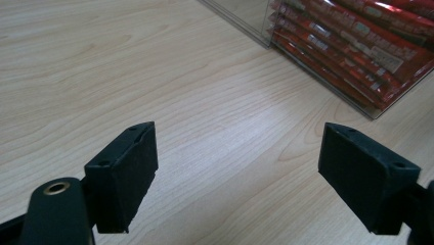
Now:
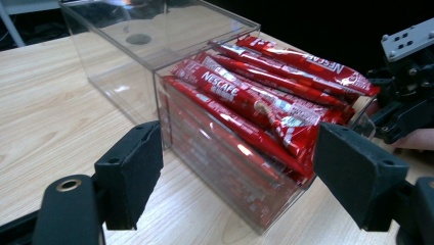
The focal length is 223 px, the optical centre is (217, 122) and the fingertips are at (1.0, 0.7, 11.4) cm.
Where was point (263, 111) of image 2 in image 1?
out of view
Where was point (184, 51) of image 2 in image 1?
out of view
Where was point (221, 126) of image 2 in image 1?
out of view
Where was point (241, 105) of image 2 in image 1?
out of view
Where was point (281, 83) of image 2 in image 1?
out of view
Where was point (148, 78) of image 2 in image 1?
out of view
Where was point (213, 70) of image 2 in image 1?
out of view
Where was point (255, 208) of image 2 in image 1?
[378, 87]
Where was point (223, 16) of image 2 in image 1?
out of view
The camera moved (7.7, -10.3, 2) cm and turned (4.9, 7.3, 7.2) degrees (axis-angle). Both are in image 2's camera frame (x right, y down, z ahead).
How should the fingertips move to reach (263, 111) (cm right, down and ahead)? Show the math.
Same point in image 1: out of view, so can't triangulate
Estimated depth: about 16.4 cm
Right of the camera = (x - centre x) * depth / focal length = (263 - 217) * 16.4 / 223 = 3.4 cm
Down from the camera = (y - centre y) * depth / focal length = (111 - 122) * 16.4 / 223 = -0.8 cm
From the fingertips = (right, down, depth) - fingertips = (3.4, -0.8, 16.4) - (1.0, 0.7, 11.4) = (2.4, -1.5, 5.0) cm
Would the fingertips close on that exact spot? no
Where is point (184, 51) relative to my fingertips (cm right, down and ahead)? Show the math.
Same point in image 1: out of view, so can't triangulate
Estimated depth: about 21.0 cm
Right of the camera = (x - centre x) * depth / focal length = (184 - 217) * 21.0 / 223 = -3.1 cm
Down from the camera = (y - centre y) * depth / focal length = (51 - 122) * 21.0 / 223 = -6.7 cm
From the fingertips = (right, down, depth) - fingertips = (-3.1, -6.7, 21.0) - (1.0, 0.7, 11.4) = (-4.1, -7.4, 9.6) cm
Would the fingertips close on that exact spot? no
